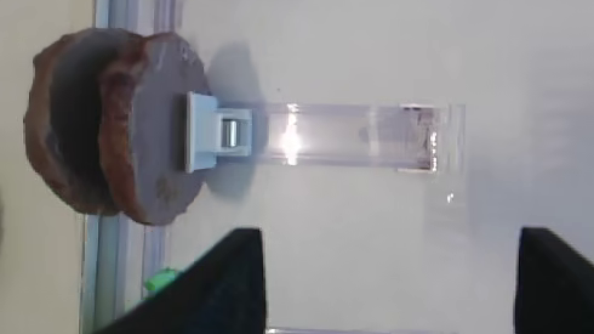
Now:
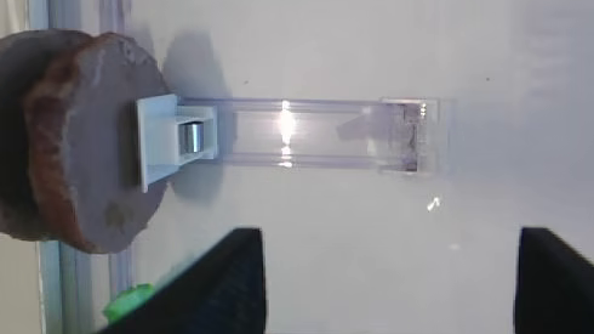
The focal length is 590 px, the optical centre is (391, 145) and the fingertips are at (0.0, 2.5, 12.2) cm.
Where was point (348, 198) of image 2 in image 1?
[366, 195]
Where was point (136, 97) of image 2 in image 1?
[187, 91]
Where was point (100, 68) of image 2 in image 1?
[162, 57]
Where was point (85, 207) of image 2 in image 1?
[142, 174]
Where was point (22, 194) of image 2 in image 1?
[86, 166]
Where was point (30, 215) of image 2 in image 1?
[90, 186]
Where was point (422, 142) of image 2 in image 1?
[434, 144]
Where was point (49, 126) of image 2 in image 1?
[121, 96]
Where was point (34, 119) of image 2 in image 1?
[109, 91]
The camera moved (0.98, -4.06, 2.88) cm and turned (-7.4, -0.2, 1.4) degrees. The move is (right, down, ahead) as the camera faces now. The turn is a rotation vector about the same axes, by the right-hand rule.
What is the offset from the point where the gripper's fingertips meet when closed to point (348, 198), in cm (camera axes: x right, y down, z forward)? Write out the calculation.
Same point in image 1: (366, 195)
Lens distortion: small
Corrected for the turn = (366, 195) rotated by (7.4, 0.2, -1.4) degrees = (368, 119)
Shift in y = 119 − 198 = -79 px
Pixels from centre = 119 − 145 = -26 px
Depth = (focal length × move down − pixels from centre × move ahead) ÷ shift = (590 × (-4.06) − (-26) × 2.88) ÷ (-79) = (-2395.4 − (-74.88)) ÷ (-79) = -2320.52 ÷ (-79) = 29.4 cm
Right of the camera = (x − centre x) × depth ÷ focal length = (348 − 391) × 29.4 ÷ 590 = -2.1 cm
Down from the camera = (y − centre y) × depth ÷ focal length = (198 − 145) × 29.4 ÷ 590 = 2.6 cm
From the fingertips = (right, down, depth) − fingertips = (-2.1, 2.6, 29.4) − (0.0, 2.5, 12.2) = (-2.1, 0.1, 17.2) cm
Between the fingers? no
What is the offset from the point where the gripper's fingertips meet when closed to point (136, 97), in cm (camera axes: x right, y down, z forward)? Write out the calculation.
Same point in image 1: (187, 91)
Lens distortion: small
Corrected for the turn = (187, 91) rotated by (7.4, 0.2, -1.4) degrees = (183, 18)
Shift in y = 18 − 97 = -79 px
Pixels from centre = 18 − 145 = -127 px
Depth = (focal length × move down − pixels from centre × move ahead) ÷ shift = (590 × (-4.06) − (-127) × 2.88) ÷ (-79) = (-2395.4 − (-365.76)) ÷ (-79) = -2029.64 ÷ (-79) = 25.7 cm
Right of the camera = (x − centre x) × depth ÷ focal length = (136 − 391) × 25.7 ÷ 590 = -11.1 cm
Down from the camera = (y − centre y) × depth ÷ focal length = (97 − 145) × 25.7 ÷ 590 = -2.1 cm
From the fingertips = (right, down, depth) − fingertips = (-11.1, -2.1, 25.7) − (0.0, 2.5, 12.2) = (-11.1, -4.6, 13.5) cm
Between the fingers? no
